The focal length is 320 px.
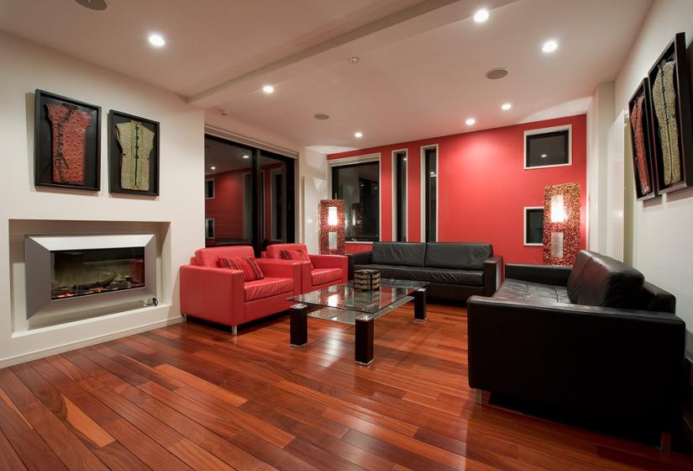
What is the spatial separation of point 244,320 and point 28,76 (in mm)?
2918

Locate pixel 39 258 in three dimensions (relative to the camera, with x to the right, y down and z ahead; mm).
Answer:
(-2790, 210, 2877)

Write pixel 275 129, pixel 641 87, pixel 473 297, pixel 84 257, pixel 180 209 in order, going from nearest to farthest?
pixel 473 297
pixel 641 87
pixel 84 257
pixel 180 209
pixel 275 129

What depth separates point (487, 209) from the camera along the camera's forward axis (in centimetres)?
538

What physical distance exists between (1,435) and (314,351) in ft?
6.48

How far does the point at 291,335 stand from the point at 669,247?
295 centimetres

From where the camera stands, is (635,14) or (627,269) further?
(635,14)

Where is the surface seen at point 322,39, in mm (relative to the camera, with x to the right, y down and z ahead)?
(-216, -1740, 2805)

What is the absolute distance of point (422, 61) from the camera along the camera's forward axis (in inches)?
125

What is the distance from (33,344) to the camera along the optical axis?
9.12 ft

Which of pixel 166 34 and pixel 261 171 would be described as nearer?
pixel 166 34

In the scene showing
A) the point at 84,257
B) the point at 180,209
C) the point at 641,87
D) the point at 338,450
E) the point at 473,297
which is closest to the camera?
the point at 338,450

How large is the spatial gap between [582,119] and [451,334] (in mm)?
3830

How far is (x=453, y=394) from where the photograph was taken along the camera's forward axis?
2.13m

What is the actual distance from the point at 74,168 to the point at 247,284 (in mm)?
1976

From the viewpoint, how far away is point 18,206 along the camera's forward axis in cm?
271

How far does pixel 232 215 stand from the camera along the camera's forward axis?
17.5 ft

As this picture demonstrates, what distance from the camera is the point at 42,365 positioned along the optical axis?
265cm

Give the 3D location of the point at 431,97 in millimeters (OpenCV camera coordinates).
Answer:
(1086, -1758, 4047)

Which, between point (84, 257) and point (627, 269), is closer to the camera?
point (627, 269)

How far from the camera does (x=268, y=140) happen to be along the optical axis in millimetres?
5559

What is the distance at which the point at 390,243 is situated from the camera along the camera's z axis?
5.87 metres

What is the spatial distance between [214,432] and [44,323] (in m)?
2.53
